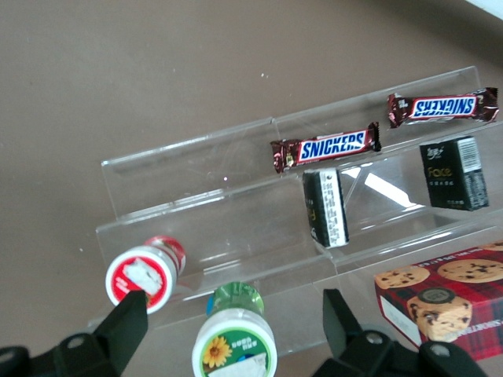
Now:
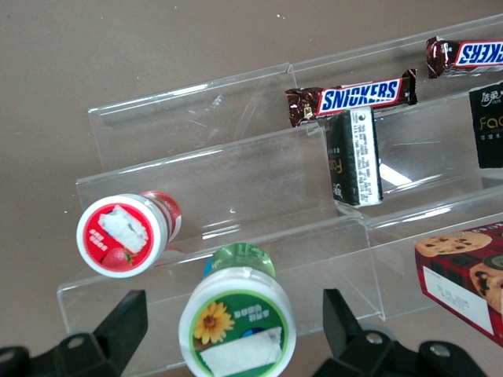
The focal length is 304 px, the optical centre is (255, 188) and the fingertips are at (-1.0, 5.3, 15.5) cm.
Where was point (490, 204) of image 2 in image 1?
[436, 240]
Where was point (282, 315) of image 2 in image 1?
[266, 344]
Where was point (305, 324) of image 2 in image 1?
[289, 345]
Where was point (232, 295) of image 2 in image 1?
[230, 331]
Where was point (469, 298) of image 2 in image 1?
[408, 323]
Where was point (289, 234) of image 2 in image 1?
[274, 272]
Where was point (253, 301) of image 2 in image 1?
[245, 335]
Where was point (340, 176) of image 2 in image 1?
[314, 222]
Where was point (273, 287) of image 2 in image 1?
[259, 323]
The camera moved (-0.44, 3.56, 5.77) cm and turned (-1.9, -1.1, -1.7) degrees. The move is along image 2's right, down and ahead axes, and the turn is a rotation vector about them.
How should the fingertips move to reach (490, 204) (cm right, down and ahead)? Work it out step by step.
Match in image 1: (436, 240)
Lens distortion: small
With the camera's turn undone = (436, 240) rotated by (1.9, 1.1, 1.7) degrees = (441, 236)
Parallax in x = 441 - 490 = -49 px
Pixels from centre = 441 - 255 = 186 px
Depth = (focal length * move right - pixels from centre * move ahead) / parallax = (304 * (-0.44) - 186 * 5.77) / (-49) = (-133.76 - 1073.22) / (-49) = -1206.98 / (-49) = 24.6 cm
Right of the camera: about 19.4 cm
Down from the camera: about 1.3 cm
From the fingertips = (right, down, depth) - fingertips = (19.4, 1.3, 24.6) - (-1.0, 5.3, 15.5) = (20.4, -4.0, 9.1) cm
Between the fingers? no
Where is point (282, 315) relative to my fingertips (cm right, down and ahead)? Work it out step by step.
Match in image 1: (266, 344)
Lens distortion: small
With the camera's turn undone = (266, 344) rotated by (1.9, 1.1, 1.7) degrees = (267, 332)
Parallax in y = 332 - 315 = 17 px
Pixels from centre = 332 - 188 = 144 px
Depth = (focal length * move down - pixels from centre * move ahead) / parallax = (304 * 3.56 - 144 * 5.77) / 17 = (1082.24 - 830.88) / 17 = 251.36 / 17 = 14.8 cm
Right of the camera = (x - centre x) * depth / focal length = (282 - 255) * 14.8 / 304 = 1.3 cm
Down from the camera = (y - centre y) * depth / focal length = (315 - 188) * 14.8 / 304 = 6.2 cm
From the fingertips = (right, down, depth) - fingertips = (1.3, 6.2, 14.8) - (-1.0, 5.3, 15.5) = (2.3, 0.9, -0.7) cm
Between the fingers? maybe
